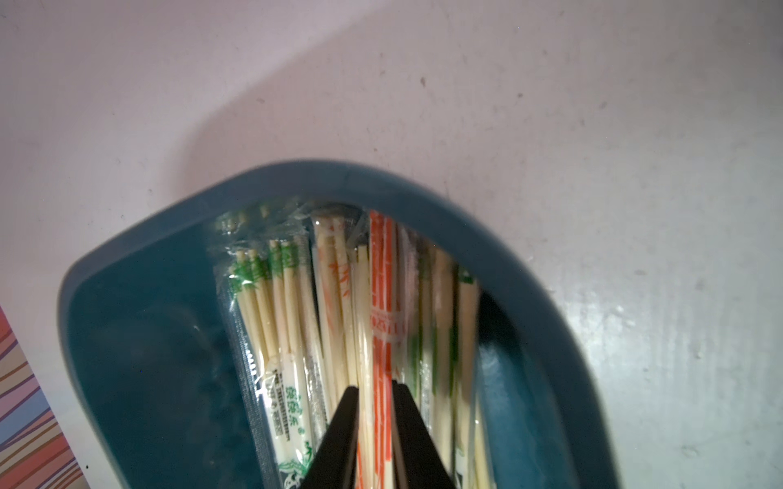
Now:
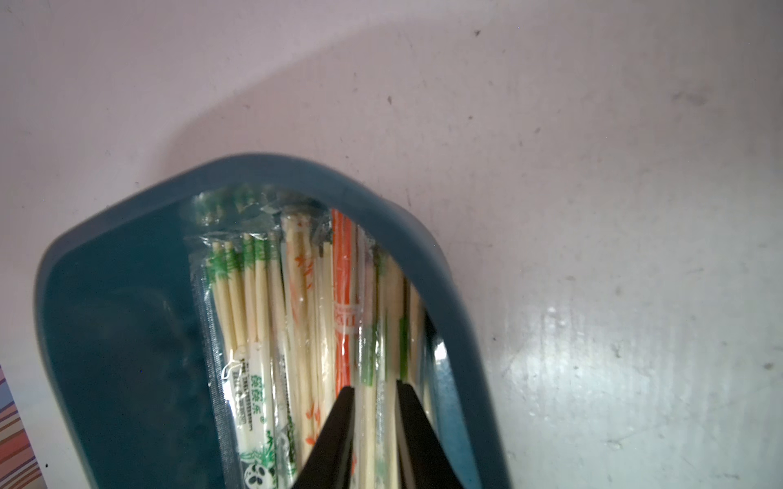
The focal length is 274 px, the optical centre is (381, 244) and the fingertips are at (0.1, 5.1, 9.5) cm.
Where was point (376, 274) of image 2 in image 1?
[420, 279]
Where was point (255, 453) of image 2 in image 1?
[293, 463]
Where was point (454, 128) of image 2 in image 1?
[500, 109]
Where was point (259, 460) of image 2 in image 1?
[298, 471]
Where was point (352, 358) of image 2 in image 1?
[395, 367]
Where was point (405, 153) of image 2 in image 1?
[443, 141]
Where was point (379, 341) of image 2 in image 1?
[425, 349]
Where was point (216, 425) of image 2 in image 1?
[253, 438]
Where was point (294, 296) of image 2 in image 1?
[328, 304]
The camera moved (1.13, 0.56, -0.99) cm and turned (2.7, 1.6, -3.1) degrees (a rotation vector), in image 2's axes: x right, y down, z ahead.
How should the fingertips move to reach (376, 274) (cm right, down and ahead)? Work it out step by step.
Same point in image 1: (420, 279)
Lens distortion: small
Without the rotation = (420, 279) rotated by (-2.7, -1.6, 3.1) degrees = (410, 294)
Disparity in x = 410 - 376 = 34 px
Pixels from centre = 410 - 381 = 29 px
Depth = (focal length * move right - pixels from centre * move ahead) / disparity = (274 * 1.13 - 29 * (-0.99)) / 34 = (309.62 - (-28.71)) / 34 = 338.33 / 34 = 10.0 cm
Right of the camera = (x - centre x) * depth / focal length = (376 - 381) * 10.0 / 274 = -0.2 cm
Down from the camera = (y - centre y) * depth / focal length = (274 - 244) * 10.0 / 274 = 1.1 cm
From the fingertips = (right, down, depth) - fingertips = (-0.2, 1.1, 10.0) - (0.1, 5.1, 9.5) = (-0.3, -4.0, 0.5) cm
Between the fingers? no
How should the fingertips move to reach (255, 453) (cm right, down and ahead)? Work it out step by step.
Same point in image 1: (293, 463)
Lens distortion: small
Without the rotation = (293, 463) rotated by (-2.7, -1.6, 3.1) degrees = (268, 482)
Disparity in y = 482 - 453 = 29 px
Pixels from centre = 482 - 244 = 238 px
Depth = (focal length * move down - pixels from centre * move ahead) / disparity = (274 * 0.56 - 238 * (-0.99)) / 29 = (153.44 - (-235.62)) / 29 = 389.06 / 29 = 13.4 cm
Right of the camera ≈ -6.2 cm
Down from the camera ≈ 9.6 cm
From the fingertips = (right, down, depth) - fingertips = (-6.2, 9.6, 13.4) - (0.1, 5.1, 9.5) = (-6.3, 4.5, 3.9) cm
Between the fingers? no
